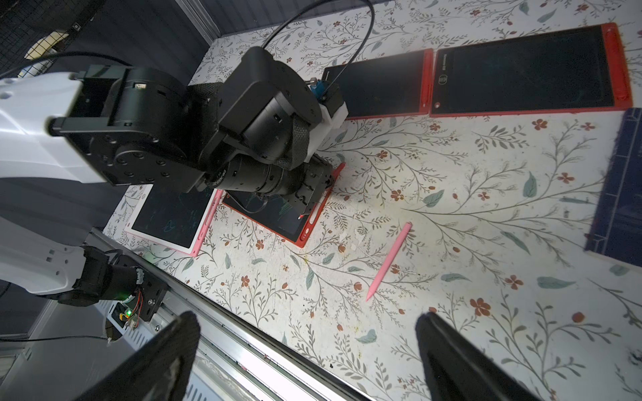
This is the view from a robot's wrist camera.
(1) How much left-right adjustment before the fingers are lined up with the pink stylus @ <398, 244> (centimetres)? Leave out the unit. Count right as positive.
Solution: 12.2
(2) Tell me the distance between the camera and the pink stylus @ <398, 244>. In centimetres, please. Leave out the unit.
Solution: 32.2
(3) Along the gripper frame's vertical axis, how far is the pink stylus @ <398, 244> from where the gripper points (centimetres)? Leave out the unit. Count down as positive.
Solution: 11.3
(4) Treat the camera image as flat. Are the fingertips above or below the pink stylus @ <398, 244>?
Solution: below
